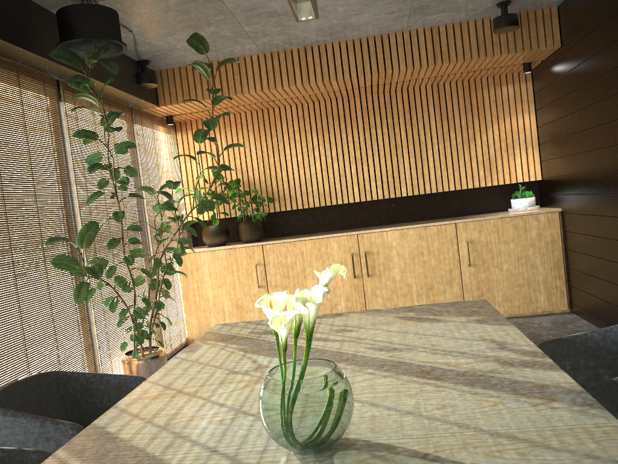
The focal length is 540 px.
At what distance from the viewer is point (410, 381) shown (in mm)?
2112

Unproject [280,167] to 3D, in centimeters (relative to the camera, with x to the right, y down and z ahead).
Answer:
(-40, -91, 747)

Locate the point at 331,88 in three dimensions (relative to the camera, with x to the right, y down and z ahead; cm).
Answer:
(28, -176, 657)

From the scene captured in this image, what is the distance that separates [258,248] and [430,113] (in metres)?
2.90

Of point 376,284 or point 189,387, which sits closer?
point 189,387

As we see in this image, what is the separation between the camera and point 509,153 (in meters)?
7.07

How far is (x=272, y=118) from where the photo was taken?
7.42 metres

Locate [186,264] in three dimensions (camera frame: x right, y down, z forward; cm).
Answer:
(-162, 43, 707)

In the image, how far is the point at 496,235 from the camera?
6.57m

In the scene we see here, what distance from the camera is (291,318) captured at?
1.54 metres

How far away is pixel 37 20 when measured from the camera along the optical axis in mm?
4183

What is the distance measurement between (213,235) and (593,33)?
4.86m

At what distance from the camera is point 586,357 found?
2.66 metres

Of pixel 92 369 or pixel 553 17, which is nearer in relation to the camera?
pixel 92 369

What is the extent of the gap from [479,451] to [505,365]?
75 centimetres

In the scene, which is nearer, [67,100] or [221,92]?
[67,100]

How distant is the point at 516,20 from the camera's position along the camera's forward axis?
17.8 feet

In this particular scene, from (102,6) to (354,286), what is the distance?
14.0 feet

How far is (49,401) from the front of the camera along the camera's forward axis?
9.57 feet

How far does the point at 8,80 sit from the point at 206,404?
332cm

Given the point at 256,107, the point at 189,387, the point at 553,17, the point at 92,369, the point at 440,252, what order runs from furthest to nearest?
the point at 256,107, the point at 440,252, the point at 553,17, the point at 92,369, the point at 189,387

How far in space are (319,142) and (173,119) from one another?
2.04 metres

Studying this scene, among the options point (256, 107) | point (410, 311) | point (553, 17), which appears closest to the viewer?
point (410, 311)
